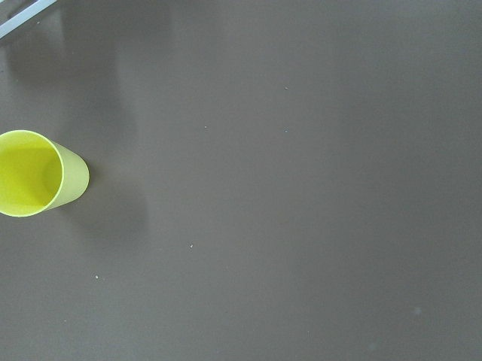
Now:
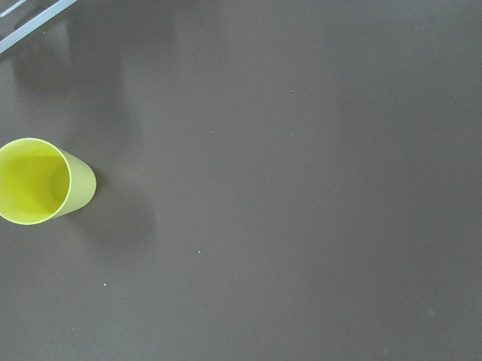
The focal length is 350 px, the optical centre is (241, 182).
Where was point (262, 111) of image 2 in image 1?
[257, 107]
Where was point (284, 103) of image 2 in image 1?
[279, 100]
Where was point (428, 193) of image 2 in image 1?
[420, 193]
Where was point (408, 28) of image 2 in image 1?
[405, 27]
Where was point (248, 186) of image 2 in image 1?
[242, 182]
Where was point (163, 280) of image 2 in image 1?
[155, 273]
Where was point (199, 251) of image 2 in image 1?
[192, 246]
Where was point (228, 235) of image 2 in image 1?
[221, 230]
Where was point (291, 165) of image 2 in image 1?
[284, 162]
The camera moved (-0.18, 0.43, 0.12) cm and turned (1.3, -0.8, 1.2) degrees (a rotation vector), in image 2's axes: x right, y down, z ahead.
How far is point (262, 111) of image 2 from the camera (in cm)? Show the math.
Same point in image 1: (257, 107)
Lens distortion: small
Without the rotation = (257, 107) rotated by (-1.3, 0.8, -1.2) degrees = (260, 115)
Parallax in y = 115 - 111 = 4 px, too small to triangulate
Depth ≈ 39.1 cm
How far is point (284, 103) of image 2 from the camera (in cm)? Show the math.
Same point in image 1: (279, 100)
Lens distortion: small
Without the rotation = (279, 100) rotated by (-1.3, 0.8, -1.2) degrees = (282, 107)
Parallax in y = 107 - 103 = 4 px, too small to triangulate
Depth ≈ 39.2 cm
